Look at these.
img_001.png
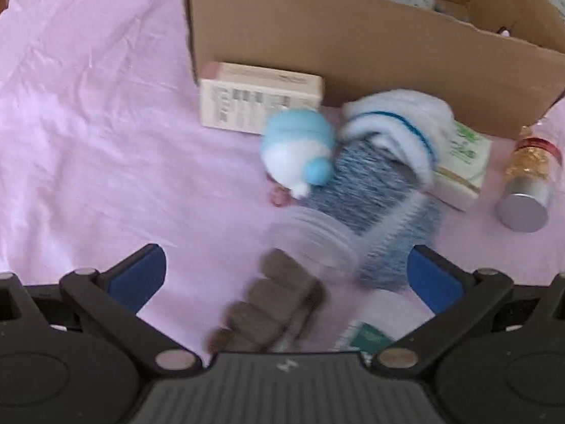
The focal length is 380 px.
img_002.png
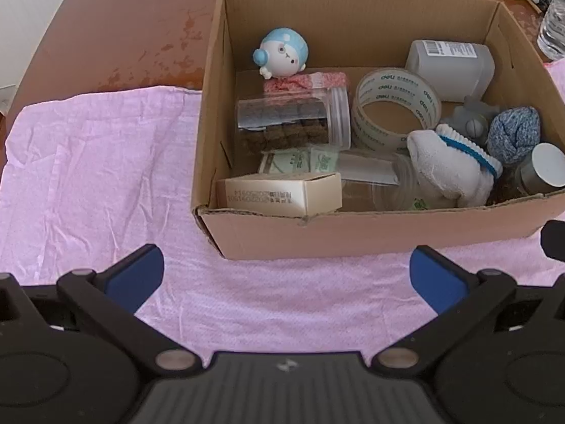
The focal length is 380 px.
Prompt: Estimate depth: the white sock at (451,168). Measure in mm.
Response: 261 mm.

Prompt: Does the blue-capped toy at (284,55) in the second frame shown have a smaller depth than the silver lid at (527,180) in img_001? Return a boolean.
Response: False

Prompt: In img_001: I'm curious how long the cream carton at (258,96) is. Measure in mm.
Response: 78 mm.

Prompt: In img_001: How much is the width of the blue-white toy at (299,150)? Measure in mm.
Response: 44 mm.

